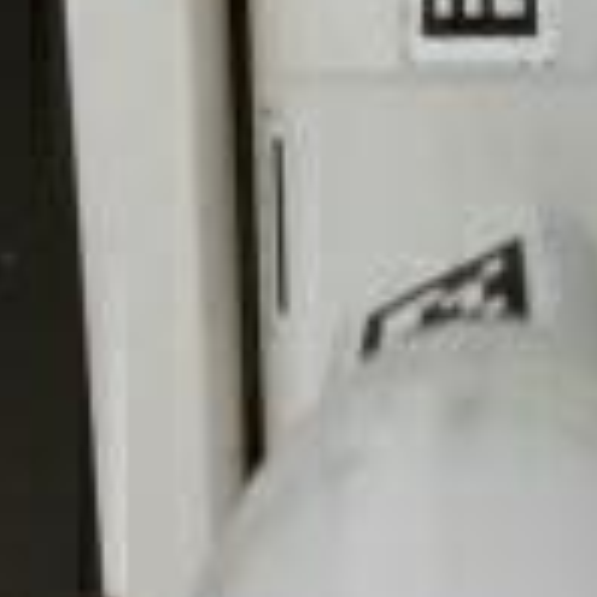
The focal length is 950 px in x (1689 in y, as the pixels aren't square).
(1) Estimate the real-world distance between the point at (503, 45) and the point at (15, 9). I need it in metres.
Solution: 0.097
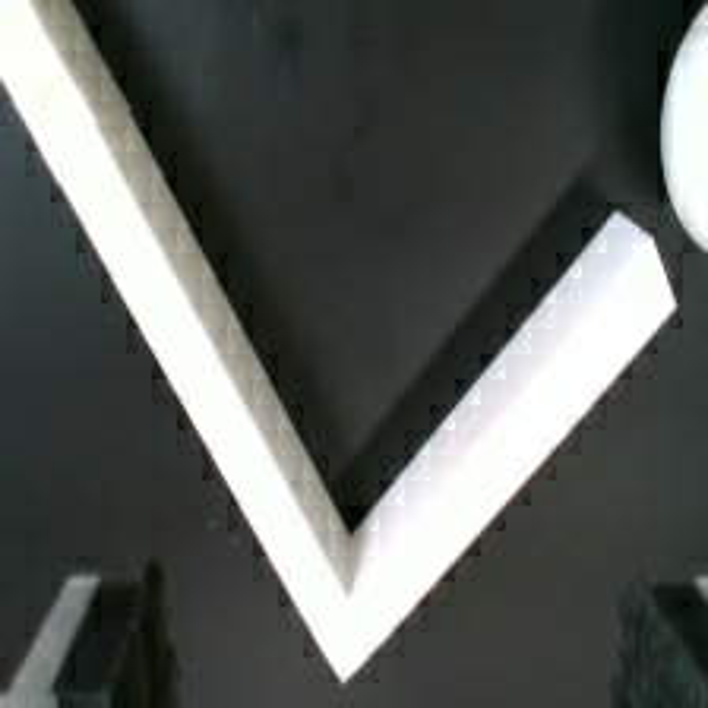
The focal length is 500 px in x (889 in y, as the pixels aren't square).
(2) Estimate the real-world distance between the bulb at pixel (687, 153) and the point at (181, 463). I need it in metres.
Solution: 0.228
